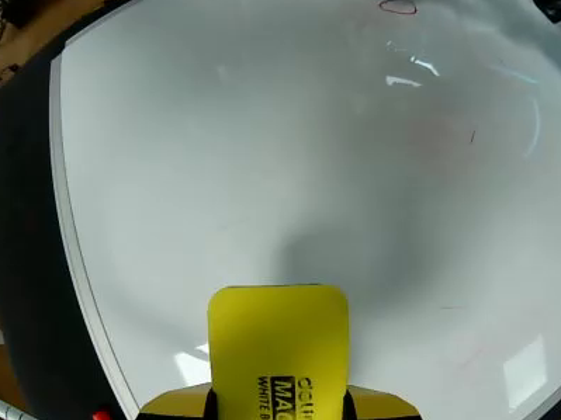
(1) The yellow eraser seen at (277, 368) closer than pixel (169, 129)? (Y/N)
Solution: Y
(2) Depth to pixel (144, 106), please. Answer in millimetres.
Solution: 222 mm
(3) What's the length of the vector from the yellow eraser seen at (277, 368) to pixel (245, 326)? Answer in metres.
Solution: 0.018 m
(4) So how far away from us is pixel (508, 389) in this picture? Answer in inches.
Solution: 6.2 in
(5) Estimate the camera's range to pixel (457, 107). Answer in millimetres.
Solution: 209 mm
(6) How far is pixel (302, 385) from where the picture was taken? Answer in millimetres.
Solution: 87 mm
